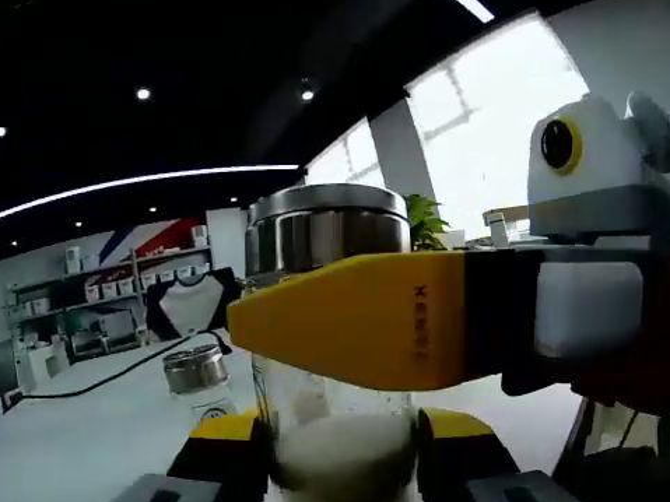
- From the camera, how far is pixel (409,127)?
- ~2.8 meters
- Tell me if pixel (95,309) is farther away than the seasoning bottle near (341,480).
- Yes
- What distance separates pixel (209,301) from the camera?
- ~1.2 meters
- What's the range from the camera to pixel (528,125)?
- ~1.8 meters
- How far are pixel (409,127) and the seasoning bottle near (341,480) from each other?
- ~3.1 meters
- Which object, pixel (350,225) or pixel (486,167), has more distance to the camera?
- Pixel (486,167)
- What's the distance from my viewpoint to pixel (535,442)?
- ~0.1 meters
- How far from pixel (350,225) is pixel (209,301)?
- ~1.3 meters
